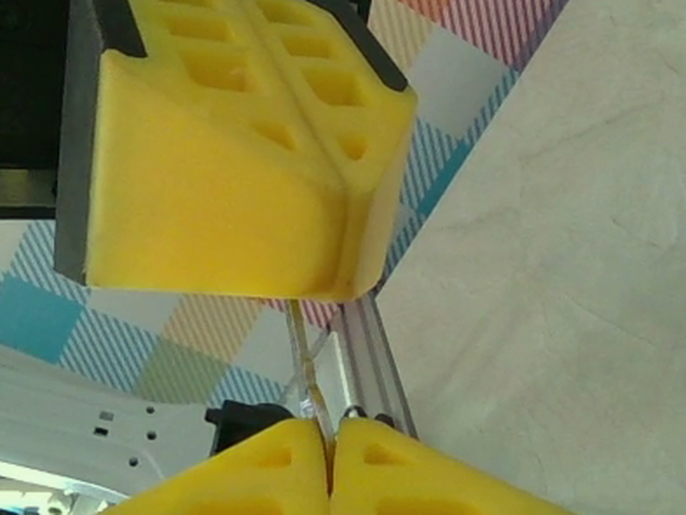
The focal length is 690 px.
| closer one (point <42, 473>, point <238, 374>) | point <42, 473> |
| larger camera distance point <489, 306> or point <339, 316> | point <339, 316> |
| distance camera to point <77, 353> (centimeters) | 76.0 |
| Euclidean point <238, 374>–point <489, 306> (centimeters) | 38.0 |
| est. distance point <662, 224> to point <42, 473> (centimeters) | 37.7 |
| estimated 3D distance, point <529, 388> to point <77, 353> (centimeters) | 52.6 |
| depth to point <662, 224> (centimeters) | 38.2 |
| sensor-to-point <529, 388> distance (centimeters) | 42.9 |
